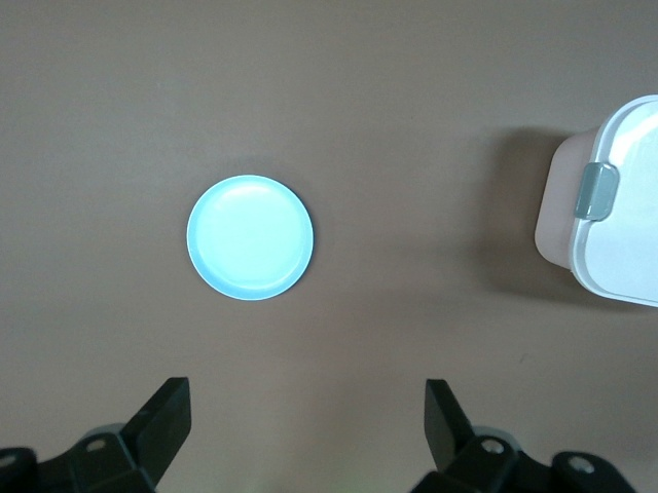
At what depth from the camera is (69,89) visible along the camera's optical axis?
566 mm

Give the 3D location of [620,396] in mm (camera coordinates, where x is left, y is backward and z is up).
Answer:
(-480, -657, -243)

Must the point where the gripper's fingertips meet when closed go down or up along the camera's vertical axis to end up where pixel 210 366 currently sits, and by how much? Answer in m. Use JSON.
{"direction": "down", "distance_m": 0.120}

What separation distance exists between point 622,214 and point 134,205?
2.120 feet

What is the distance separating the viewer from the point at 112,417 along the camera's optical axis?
2.085 ft

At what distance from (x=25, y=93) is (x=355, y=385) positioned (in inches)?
25.72

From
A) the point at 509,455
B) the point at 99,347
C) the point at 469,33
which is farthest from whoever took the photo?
the point at 99,347

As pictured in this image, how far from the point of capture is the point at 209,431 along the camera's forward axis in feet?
2.11

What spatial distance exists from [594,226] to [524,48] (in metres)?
0.29

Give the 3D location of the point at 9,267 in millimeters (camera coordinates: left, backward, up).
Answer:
(488, -598, -25)

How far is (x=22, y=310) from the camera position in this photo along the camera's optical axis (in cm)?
60.7

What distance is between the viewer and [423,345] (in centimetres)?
63.5

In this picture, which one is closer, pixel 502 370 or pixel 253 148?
pixel 253 148

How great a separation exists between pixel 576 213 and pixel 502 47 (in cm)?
27.6

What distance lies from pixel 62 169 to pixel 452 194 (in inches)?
22.88

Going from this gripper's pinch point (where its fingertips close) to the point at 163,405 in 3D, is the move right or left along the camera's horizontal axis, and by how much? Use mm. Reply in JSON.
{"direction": "left", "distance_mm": 44}

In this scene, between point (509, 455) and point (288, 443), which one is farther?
point (288, 443)

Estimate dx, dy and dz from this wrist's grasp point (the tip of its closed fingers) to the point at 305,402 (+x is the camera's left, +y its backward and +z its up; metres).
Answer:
(0.032, -0.477, -0.182)

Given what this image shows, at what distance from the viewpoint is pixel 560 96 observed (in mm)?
587

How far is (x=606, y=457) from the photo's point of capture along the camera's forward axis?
67.2cm

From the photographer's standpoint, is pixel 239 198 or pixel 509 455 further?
pixel 239 198

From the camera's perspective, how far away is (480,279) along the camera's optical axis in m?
0.62

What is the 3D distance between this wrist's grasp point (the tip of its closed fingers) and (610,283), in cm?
45.6

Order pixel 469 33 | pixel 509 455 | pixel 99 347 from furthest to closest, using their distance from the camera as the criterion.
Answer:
pixel 99 347 > pixel 469 33 > pixel 509 455

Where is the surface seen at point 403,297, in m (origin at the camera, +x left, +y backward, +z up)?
(-0.111, -0.623, -0.072)

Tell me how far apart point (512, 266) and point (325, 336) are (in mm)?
313

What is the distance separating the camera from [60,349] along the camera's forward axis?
617 mm
